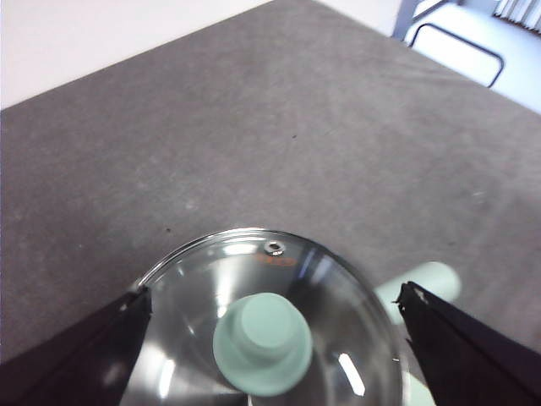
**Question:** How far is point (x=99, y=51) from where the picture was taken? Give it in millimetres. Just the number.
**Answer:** 566

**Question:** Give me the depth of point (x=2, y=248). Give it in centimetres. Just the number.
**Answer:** 38.1

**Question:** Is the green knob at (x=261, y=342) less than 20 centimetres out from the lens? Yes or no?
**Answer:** Yes

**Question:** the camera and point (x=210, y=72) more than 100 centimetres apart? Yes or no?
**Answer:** No

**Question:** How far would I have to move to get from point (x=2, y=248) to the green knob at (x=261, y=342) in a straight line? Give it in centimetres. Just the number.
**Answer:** 33.7

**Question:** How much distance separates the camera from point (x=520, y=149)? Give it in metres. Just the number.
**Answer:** 0.587

